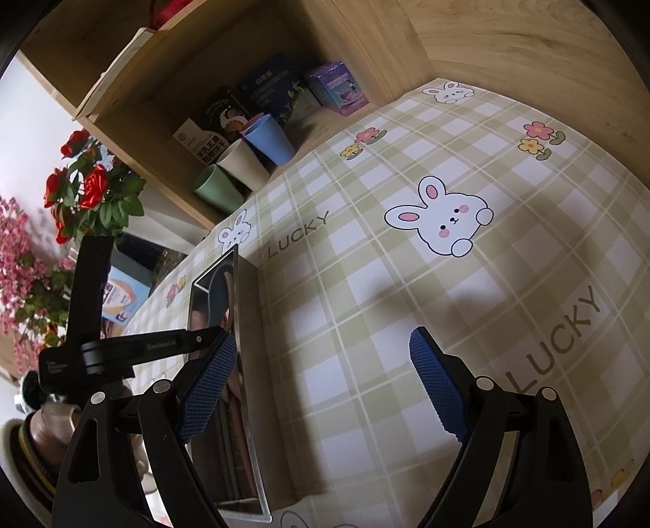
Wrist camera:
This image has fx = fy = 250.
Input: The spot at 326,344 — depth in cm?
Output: 20.1cm
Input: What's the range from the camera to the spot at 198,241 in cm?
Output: 51.6cm
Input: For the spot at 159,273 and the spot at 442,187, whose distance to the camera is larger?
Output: The spot at 159,273
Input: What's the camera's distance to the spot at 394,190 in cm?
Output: 24.8cm
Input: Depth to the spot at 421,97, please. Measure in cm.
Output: 32.3cm
